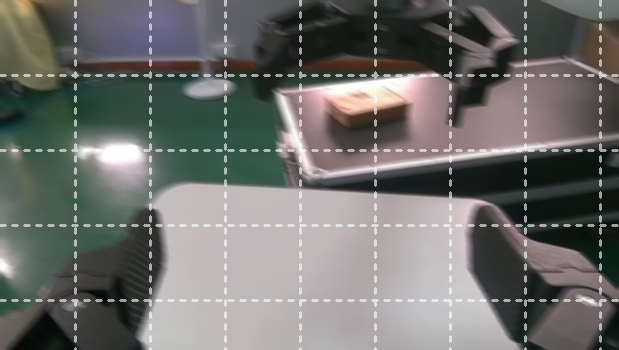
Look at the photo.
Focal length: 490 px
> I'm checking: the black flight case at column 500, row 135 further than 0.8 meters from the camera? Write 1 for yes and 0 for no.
1
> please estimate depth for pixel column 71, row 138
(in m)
roughly 2.88 meters
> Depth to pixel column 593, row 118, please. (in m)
roughly 1.61 meters
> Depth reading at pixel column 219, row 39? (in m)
roughly 3.62 meters
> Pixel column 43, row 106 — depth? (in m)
roughly 3.28 meters
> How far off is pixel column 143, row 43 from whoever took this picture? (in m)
roughly 3.72 meters
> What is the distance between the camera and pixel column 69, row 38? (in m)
roughly 3.71 meters
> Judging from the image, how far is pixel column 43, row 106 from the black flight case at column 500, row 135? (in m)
roughly 3.02 meters
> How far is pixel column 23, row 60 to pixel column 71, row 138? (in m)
roughly 0.92 meters
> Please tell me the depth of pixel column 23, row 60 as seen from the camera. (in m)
roughly 3.31 meters
